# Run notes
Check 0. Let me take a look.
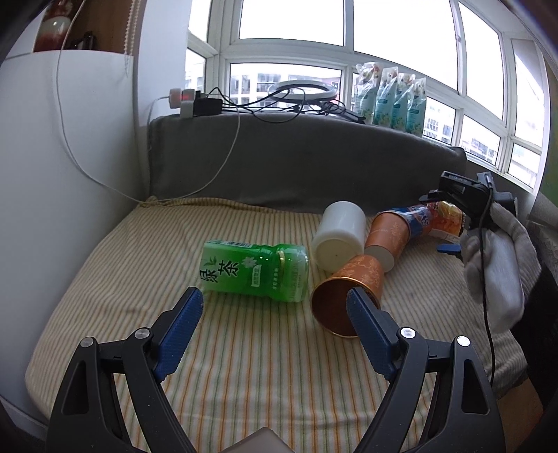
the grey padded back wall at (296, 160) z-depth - 44.1 centimeters
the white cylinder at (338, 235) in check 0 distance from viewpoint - 25.8 centimeters
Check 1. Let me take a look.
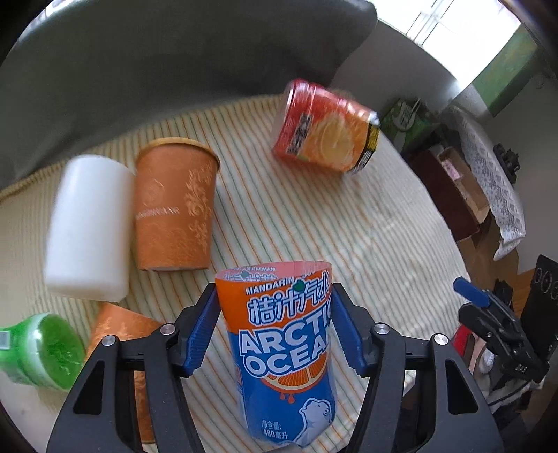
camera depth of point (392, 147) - 29.7 centimeters
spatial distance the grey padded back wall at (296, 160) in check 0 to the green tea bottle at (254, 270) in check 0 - 30.1 centimeters
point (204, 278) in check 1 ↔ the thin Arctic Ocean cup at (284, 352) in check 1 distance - 10.1 centimeters
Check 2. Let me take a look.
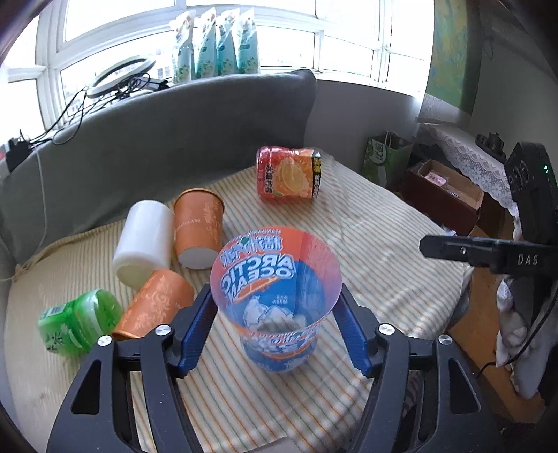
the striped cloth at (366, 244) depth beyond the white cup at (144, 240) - 8.0 centimeters
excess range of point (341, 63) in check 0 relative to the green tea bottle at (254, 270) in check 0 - 66.6 centimeters
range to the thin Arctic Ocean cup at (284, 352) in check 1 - 8.6 centimeters
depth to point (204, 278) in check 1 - 16.5 centimeters
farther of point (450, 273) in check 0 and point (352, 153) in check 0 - point (352, 153) in check 0
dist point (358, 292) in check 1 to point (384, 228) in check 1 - 8.9 centimeters
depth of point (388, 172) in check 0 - 44.6 centimeters
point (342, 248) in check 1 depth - 20.6 centimeters
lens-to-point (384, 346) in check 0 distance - 6.8 centimeters
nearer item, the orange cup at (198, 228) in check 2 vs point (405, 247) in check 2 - the orange cup at (198, 228) in check 2
